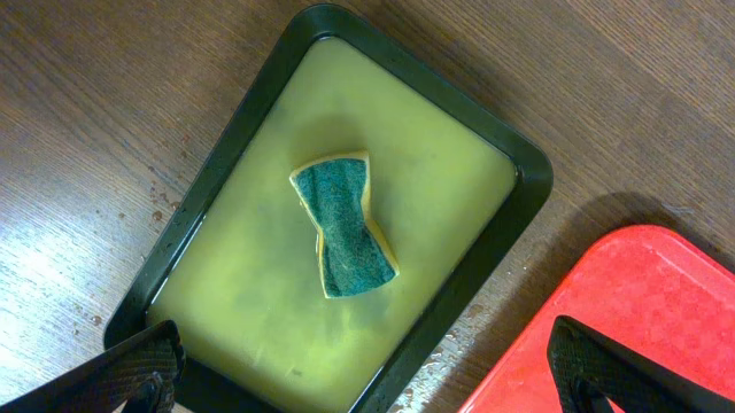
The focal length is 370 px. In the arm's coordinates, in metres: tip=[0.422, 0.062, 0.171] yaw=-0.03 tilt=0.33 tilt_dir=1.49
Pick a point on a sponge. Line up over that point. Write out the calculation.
Sponge: pixel (358, 265)
Where the gripper would land: (363, 230)
Error right in the picture ≈ -0.003 m
Error up in the picture ≈ -0.023 m
Picture right, in the arm's axes = (cos(yaw), sin(yaw)) = (cos(-0.03), sin(-0.03)) = (1.000, -0.030)
Picture up, in the arm's axes = (-sin(yaw), cos(yaw)) = (0.030, 1.000)
Move = error right * picture right + error up * picture up = -0.003 * (1.000, -0.030) + (-0.023) * (0.030, 1.000) = (-0.004, -0.023) m
Target = tip + move = (0.422, 0.062) + (-0.004, -0.023) = (0.418, 0.039) m
Length of the move = sqrt((-0.004)^2 + (-0.023)^2) = 0.023 m
Lined up before moving (within 0.02 m)? 0.023 >= 0.02, so no
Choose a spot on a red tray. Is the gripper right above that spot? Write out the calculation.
Red tray: pixel (647, 290)
Where the gripper would land: (363, 230)
Error right in the picture ≈ 0.217 m
Error up in the picture ≈ -0.051 m
Picture right, in the arm's axes = (cos(yaw), sin(yaw)) = (cos(-0.03), sin(-0.03)) = (1.000, -0.030)
Picture up, in the arm's axes = (-sin(yaw), cos(yaw)) = (0.030, 1.000)
Move = error right * picture right + error up * picture up = 0.217 * (1.000, -0.030) + (-0.051) * (0.030, 1.000) = (0.215, -0.058) m
Target = tip + move = (0.422, 0.062) + (0.215, -0.058) = (0.637, 0.004) m
Length of the move = sqrt(0.215^2 + (-0.058)^2) = 0.223 m
Lined up (within 0.02 m)? 0.223 >= 0.02, so no
